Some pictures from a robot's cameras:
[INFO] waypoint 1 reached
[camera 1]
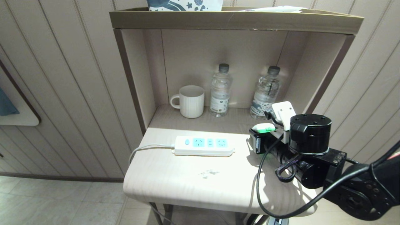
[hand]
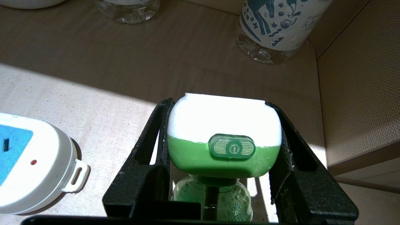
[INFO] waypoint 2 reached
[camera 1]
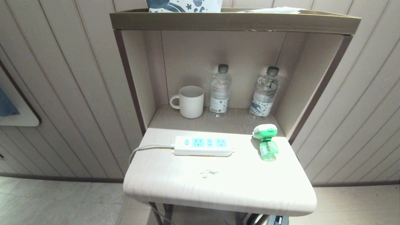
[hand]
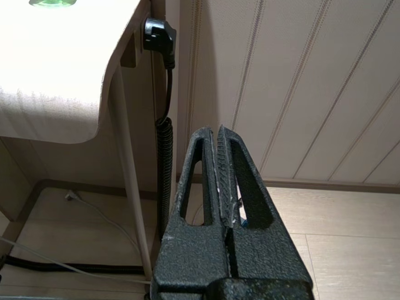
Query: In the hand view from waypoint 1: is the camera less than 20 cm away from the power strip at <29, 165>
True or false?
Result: true
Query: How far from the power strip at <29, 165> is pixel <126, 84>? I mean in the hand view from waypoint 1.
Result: about 9.1 cm
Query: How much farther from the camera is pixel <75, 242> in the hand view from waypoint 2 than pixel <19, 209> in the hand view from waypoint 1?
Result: 71.7 cm
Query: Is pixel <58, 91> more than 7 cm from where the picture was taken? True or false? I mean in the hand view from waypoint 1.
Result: true
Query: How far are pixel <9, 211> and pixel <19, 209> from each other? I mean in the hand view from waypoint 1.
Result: about 0.4 cm
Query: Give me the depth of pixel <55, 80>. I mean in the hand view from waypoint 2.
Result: about 19.5 cm
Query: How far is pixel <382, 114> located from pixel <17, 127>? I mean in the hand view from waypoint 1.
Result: about 22.5 cm
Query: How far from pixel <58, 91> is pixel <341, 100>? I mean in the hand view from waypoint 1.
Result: about 23.6 cm
